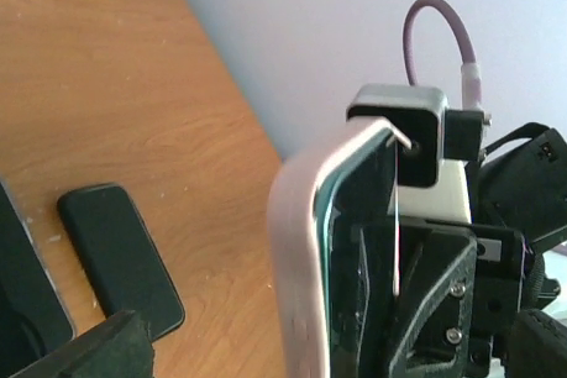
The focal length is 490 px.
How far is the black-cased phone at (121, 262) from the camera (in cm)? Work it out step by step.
Real span: about 14.9 cm
Edges: (85, 188), (157, 337)
Span in pixels = sqrt((157 - 85)^2 + (337 - 188)^2) = 165 px
Distance = focal length * real span / span in pixels = 490 * 14.9 / 165 = 44.2 cm
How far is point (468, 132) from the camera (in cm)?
21.3
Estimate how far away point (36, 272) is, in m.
0.362
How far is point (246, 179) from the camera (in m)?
0.706
